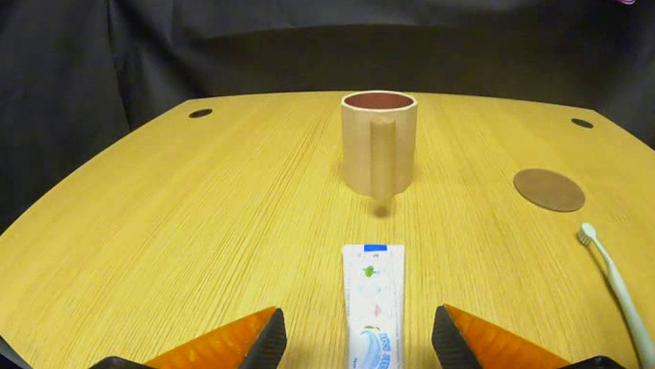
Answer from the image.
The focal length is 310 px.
Let me know the depth of the beige cup. [centimetres] No need to be exact.
=> Around 27 centimetres.
Tell me how wide the beige cup is. [centimetres] No need to be exact.
=> I'd put it at 7 centimetres.
